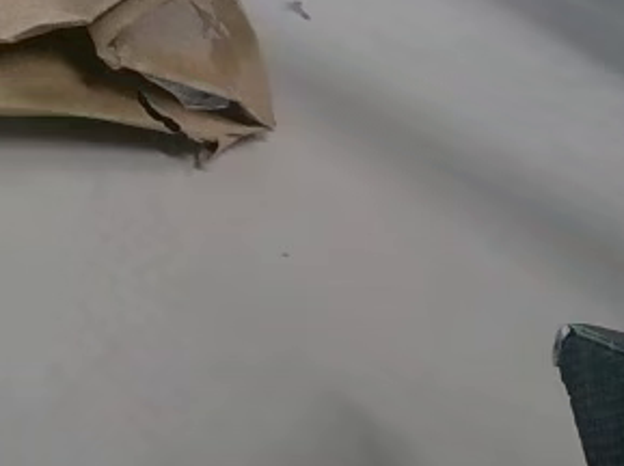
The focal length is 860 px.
Of point <372, 357> and point <258, 126>, the camera is farther from point <258, 126>.
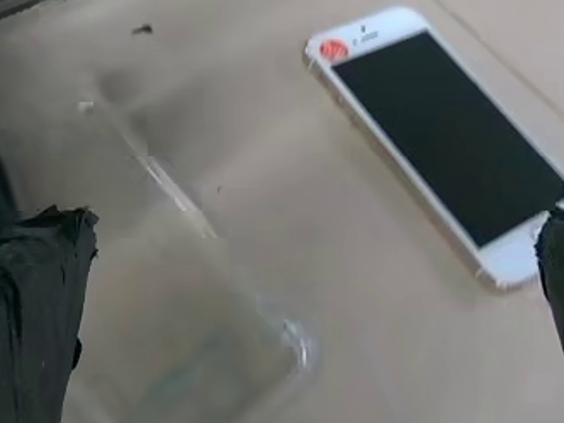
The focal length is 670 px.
Of point <53, 216> and point <394, 242>, the camera is farther from point <394, 242>.
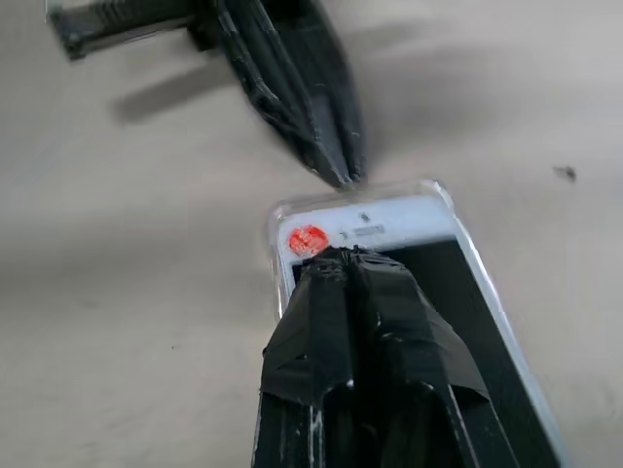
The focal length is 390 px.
Of point <311, 45> and point <270, 363>, the camera is farther from point <311, 45>.
